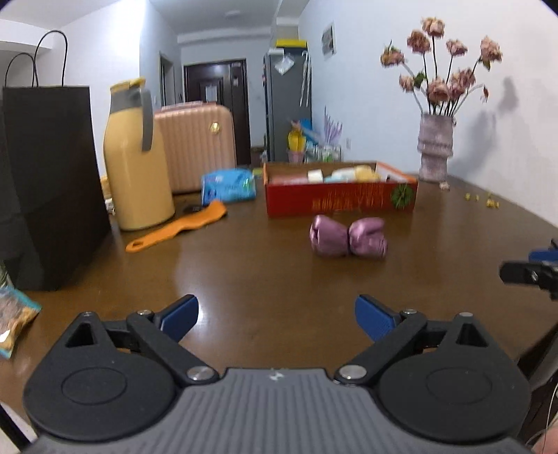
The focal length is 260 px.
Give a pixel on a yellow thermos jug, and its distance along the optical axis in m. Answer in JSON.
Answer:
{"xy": [136, 157], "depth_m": 0.434}

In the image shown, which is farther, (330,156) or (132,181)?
(330,156)

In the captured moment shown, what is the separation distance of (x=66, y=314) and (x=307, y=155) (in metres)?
2.466

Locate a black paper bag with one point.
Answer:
(52, 189)

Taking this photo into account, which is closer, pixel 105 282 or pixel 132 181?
pixel 105 282

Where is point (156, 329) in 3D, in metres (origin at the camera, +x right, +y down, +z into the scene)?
(-0.041, 0.032, 0.077)

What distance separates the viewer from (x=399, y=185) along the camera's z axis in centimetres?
49.0

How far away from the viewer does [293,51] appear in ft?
8.911

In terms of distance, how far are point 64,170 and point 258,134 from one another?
4.662m

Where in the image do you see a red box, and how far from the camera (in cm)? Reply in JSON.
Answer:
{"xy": [340, 196], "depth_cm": 49.4}

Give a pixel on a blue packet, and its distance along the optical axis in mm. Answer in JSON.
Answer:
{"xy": [228, 185], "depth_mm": 600}

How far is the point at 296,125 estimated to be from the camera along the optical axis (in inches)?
108.01

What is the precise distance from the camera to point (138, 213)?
476 millimetres

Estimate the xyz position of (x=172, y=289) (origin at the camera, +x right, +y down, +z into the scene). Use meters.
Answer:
(-0.137, 0.073, 0.312)

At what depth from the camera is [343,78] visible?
6.240 ft

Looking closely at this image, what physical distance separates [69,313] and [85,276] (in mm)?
93

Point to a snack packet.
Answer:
(14, 321)

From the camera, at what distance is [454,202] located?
0.583 m

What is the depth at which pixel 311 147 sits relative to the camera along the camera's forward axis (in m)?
2.400

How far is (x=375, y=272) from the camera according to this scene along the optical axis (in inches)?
12.94

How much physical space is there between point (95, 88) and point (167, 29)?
1693mm

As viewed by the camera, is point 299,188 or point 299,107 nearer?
point 299,188
